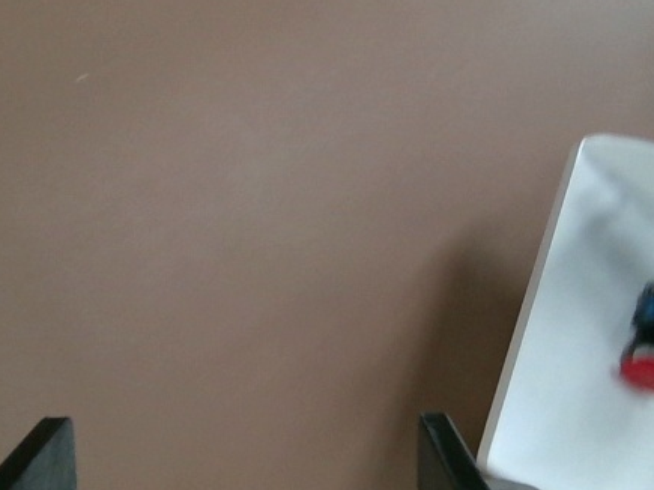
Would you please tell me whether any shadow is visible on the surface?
Yes, there is one.

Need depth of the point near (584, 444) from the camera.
It's 16.4 inches away.

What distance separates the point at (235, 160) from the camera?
Roughly 19.6 inches.

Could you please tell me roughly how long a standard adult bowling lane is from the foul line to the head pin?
About 18 metres (60 feet)

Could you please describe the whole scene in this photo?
The camera looks down on a plain brown surface, with dark gripper fingers showing along the bottom edge. On the right is part of a white, box-like container with a raised edge, casting a shadow on the surface. Inside it, cut off by the photo's edge, is a blurry object with red and dark parts.

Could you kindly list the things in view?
Brown surface, white container, red and dark object, gripper fingers

